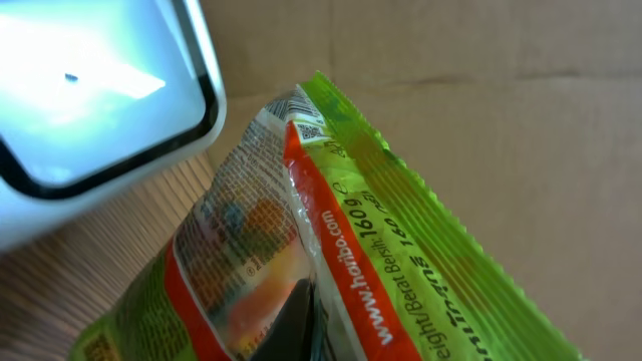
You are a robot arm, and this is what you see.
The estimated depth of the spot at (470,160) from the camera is 215 mm.
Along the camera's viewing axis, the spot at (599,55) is 156 mm out.
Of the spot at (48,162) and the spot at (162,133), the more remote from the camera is the spot at (162,133).
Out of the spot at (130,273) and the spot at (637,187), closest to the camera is the spot at (637,187).
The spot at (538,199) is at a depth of 214 mm.
